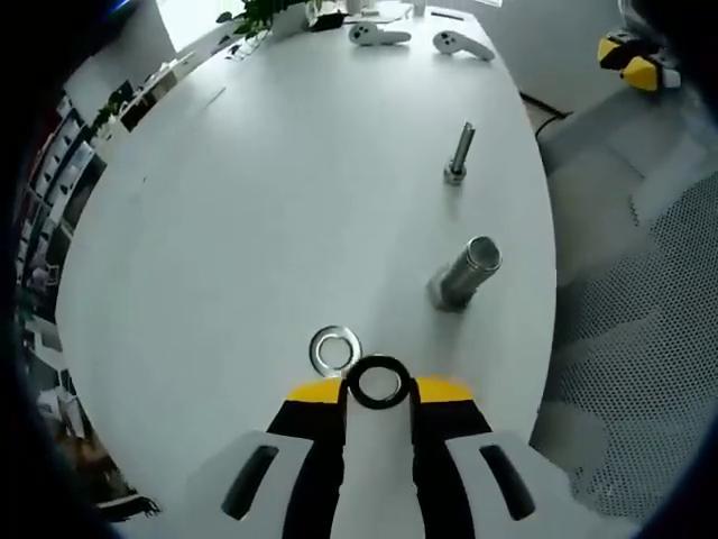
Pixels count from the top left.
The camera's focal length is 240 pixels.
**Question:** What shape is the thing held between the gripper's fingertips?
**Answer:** It is a round ring with an open hole in the middle.

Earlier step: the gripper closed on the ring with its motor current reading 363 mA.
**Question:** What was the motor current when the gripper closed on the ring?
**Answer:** The motor current was 363 mA.

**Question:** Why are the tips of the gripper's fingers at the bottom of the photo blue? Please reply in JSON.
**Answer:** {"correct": false, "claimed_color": "blue", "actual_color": "yellow", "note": "The fingertips are yellow, not blue."}

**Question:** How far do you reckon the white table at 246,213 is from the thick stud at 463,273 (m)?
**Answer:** 0.198

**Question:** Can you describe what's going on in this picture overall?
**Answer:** A gripper with yellow-tipped fingers is holding a dark ring over a white table. A silver ring lies next to it, and two metal bolts stand upright on the right side of the table. White controllers and some greenery can be seen at the far end, with cluttered shelves off to the left.

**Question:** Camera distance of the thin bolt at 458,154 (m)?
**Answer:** 0.165

